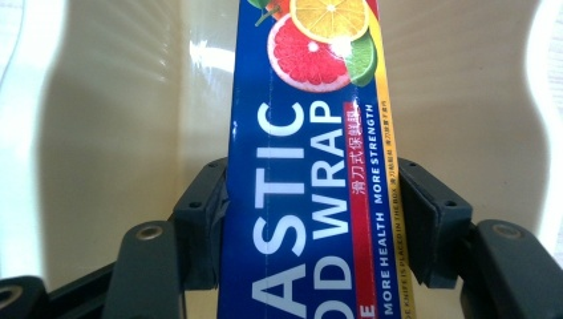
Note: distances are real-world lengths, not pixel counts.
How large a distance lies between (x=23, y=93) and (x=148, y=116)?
0.09 meters

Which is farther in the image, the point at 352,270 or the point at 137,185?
the point at 137,185

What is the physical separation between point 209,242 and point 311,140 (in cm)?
4.2

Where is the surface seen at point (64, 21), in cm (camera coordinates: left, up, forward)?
(5.7, 3.6, 7.5)

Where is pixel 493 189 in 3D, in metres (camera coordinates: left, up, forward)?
(-0.085, -0.012, 0.115)

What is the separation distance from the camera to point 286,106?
94 millimetres

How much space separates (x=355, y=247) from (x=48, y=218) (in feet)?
0.27

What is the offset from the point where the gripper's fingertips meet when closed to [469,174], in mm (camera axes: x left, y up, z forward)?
(-74, 1, 15)

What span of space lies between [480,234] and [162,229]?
72 mm

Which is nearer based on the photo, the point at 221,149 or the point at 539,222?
the point at 539,222

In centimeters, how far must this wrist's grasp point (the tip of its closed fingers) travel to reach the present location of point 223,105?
13.1

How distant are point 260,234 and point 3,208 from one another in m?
0.06

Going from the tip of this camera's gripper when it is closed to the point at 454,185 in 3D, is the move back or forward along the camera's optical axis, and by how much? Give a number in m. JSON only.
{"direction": "forward", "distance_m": 0.023}

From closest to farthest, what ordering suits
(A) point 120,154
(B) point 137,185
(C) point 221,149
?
1. (A) point 120,154
2. (B) point 137,185
3. (C) point 221,149

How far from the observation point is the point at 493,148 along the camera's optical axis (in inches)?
4.57

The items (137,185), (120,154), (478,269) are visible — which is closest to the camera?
(478,269)

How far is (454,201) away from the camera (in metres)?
0.07

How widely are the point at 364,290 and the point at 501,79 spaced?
0.10 meters

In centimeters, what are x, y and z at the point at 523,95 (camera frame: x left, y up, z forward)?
(-9.0, 2.4, 10.6)

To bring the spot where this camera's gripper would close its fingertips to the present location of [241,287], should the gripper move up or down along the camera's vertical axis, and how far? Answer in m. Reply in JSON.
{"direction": "down", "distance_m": 0.028}

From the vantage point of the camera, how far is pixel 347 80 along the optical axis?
0.323 feet

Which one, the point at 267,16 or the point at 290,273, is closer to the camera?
the point at 290,273

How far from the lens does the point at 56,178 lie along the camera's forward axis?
7.6 cm

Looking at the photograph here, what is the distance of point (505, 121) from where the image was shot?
112 mm

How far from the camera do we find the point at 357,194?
0.283ft

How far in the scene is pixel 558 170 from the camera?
0.10 meters

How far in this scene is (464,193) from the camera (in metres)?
0.13
